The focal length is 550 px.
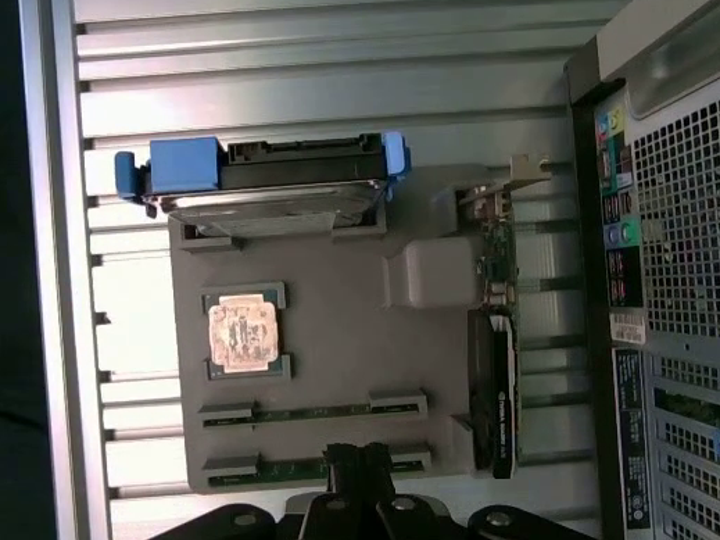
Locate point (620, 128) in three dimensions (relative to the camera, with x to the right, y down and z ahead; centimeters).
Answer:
(15.7, -8.5, 34.0)

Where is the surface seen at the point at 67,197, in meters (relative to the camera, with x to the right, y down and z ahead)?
(-0.200, -0.049, 0.361)

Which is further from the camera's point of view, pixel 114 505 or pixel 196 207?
pixel 114 505

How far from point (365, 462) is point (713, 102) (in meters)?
0.241

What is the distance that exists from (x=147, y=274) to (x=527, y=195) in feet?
0.871

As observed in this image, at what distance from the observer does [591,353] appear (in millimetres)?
369

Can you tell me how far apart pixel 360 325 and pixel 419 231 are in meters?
0.074

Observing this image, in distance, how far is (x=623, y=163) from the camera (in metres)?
0.339

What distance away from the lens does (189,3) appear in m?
0.372

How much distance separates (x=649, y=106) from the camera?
31.2 cm

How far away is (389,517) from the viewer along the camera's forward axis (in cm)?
10.2

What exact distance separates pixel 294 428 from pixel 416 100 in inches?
9.32

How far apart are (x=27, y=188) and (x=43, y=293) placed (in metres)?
0.969

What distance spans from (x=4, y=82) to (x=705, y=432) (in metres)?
1.402

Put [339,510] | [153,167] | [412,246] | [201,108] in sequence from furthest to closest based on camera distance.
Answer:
1. [201,108]
2. [412,246]
3. [153,167]
4. [339,510]

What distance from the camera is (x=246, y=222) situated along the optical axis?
0.896ft

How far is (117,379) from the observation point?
1.192ft

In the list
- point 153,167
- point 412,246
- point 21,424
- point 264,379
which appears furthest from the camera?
point 21,424

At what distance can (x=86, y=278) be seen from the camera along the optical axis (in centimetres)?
36.0

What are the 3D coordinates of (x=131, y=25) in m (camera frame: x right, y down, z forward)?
(-0.158, -0.168, 0.369)

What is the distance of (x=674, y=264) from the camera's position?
0.973 feet

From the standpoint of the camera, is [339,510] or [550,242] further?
[550,242]

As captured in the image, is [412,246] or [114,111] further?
[114,111]
